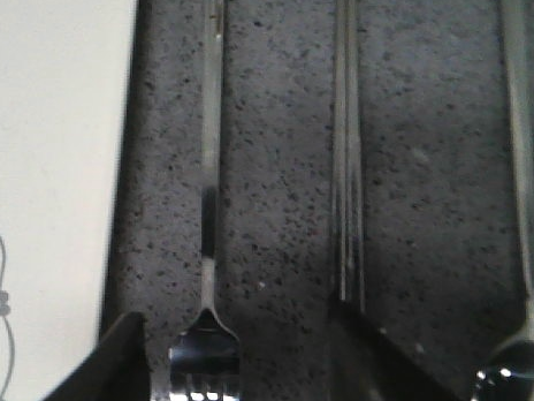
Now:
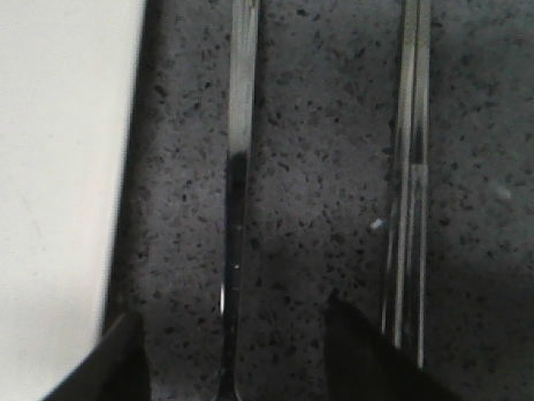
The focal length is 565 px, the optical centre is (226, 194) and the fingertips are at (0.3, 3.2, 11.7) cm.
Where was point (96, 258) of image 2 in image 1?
[101, 216]
